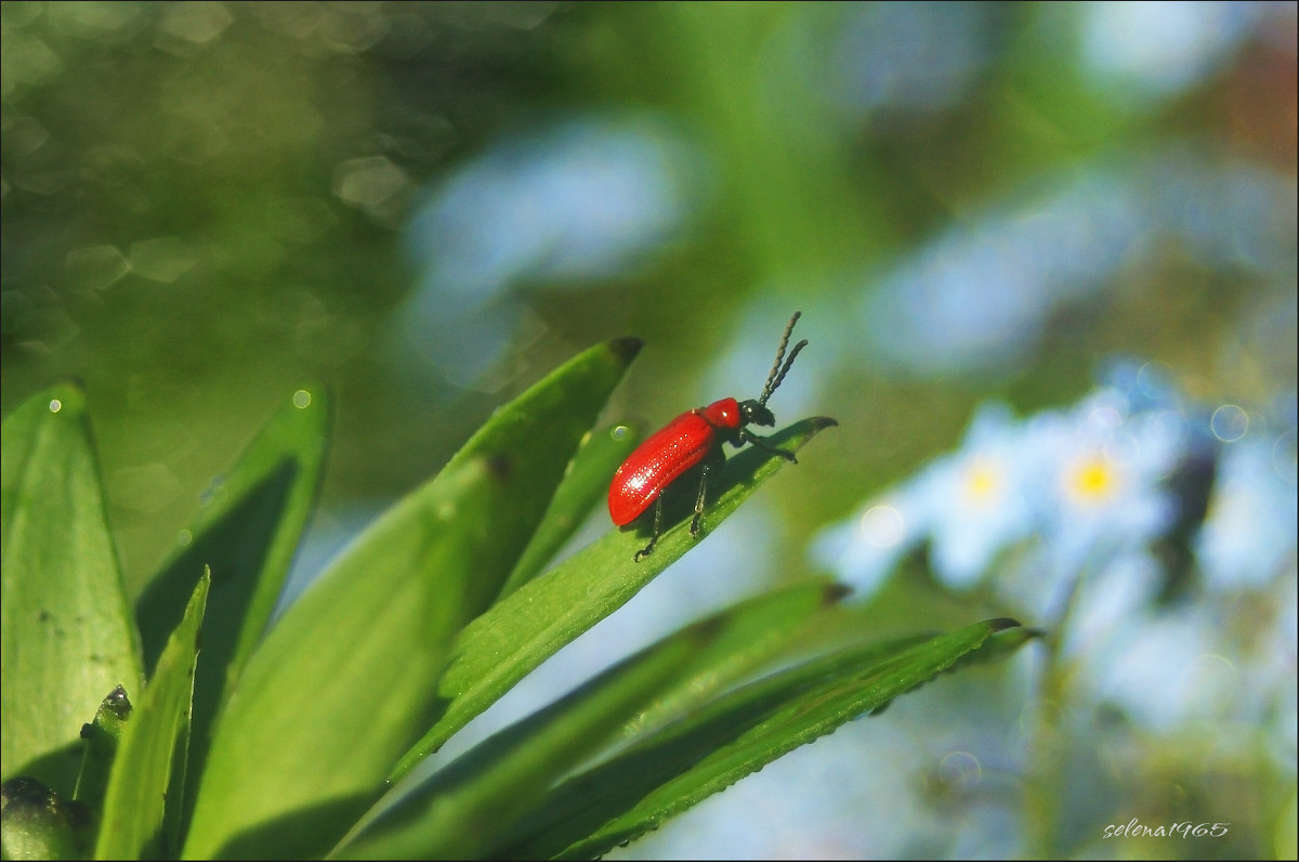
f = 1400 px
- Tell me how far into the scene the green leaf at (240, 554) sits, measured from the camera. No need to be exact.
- About 0.06 m
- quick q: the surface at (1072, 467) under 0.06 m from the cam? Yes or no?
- No
